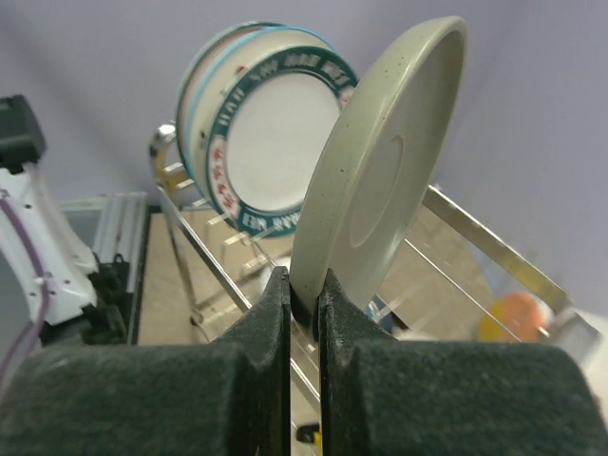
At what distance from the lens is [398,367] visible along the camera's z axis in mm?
33

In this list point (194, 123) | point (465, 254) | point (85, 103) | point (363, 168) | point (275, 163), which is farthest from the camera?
point (465, 254)

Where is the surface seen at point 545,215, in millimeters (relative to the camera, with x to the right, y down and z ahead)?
(414, -32, 650)

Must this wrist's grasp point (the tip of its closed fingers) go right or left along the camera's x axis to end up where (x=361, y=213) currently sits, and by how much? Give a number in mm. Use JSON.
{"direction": "right", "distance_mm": 28}

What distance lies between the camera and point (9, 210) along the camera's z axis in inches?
14.44

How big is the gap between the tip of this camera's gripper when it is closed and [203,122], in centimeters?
21.9

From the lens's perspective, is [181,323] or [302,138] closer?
[302,138]

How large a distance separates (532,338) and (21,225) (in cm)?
59.1

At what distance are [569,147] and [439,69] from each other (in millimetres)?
563

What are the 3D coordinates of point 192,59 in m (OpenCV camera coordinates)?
(-0.206, -0.304, 0.647)

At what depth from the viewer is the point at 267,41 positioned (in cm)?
32.1

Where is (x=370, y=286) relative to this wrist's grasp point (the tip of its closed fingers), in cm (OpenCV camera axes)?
(4.1, 1.9, 9.8)

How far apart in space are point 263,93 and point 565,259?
0.570 m

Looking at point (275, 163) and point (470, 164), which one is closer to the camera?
point (275, 163)

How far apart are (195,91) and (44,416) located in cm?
32.8

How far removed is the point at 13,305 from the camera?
66.9 centimetres

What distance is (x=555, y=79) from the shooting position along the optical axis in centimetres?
61.4

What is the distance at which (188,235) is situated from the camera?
0.365 metres

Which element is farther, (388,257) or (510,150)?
(510,150)

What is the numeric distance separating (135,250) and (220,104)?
56.3 cm

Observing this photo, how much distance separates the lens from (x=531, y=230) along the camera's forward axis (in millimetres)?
683

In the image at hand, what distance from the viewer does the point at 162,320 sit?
0.681 meters

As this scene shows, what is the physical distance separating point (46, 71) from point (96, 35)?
11.4 centimetres

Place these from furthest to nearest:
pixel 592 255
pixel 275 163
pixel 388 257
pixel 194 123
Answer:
pixel 592 255, pixel 275 163, pixel 194 123, pixel 388 257

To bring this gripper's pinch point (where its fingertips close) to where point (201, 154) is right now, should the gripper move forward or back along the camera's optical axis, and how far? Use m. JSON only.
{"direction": "forward", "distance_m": 0.180}

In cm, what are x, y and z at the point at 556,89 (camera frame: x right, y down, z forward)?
(40.9, -23.9, 61.3)

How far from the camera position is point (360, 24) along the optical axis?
65.5 centimetres
